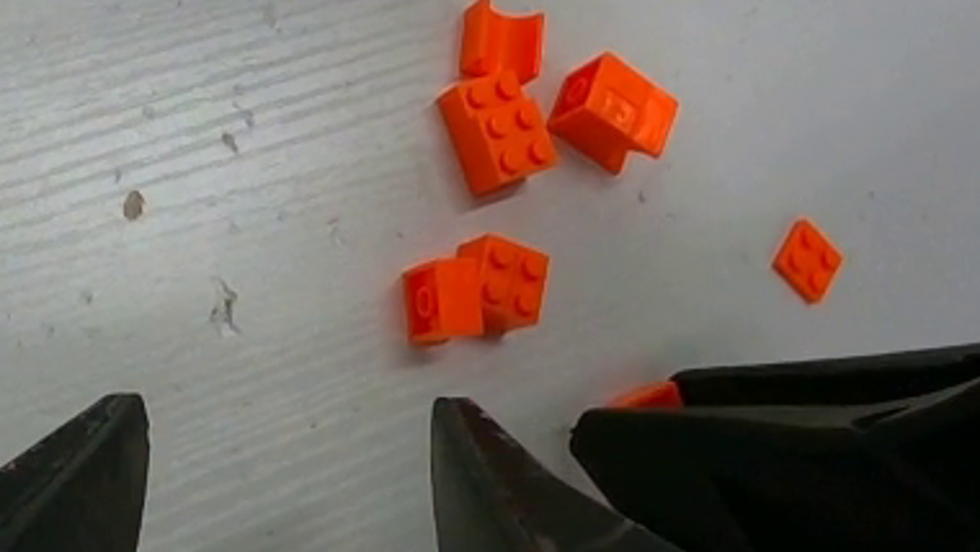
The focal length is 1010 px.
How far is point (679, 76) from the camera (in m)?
0.257
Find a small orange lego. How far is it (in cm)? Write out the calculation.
Location: (612, 114)
Edge pixels: (566, 82), (664, 149)
Size in pixels = √((664 − 566)² + (149 − 82)²) = 119 px
Real size ≈ 2.7 cm
Distance = focal length × real size / size in pixels = 1010 × 2.7 / 119 = 22.9 cm
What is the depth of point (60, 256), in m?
0.192
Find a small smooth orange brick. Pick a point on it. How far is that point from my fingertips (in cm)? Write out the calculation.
Where the fingertips would meet: at (302, 418), depth ≈ 14.9 cm
Small smooth orange brick: at (442, 287), depth ≈ 20.7 cm
Ahead = object depth − fingertip depth = 20.7 − 14.9 = 5.8 cm
Right of the fingertips ≈ 2.6 cm
Down from the fingertips ≈ -2.1 cm
Straight-line distance = √(ahead² + right² + down²) = √(5.8² + 2.6² + (-2.1)²) = 6.7 cm
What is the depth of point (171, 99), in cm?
20.5
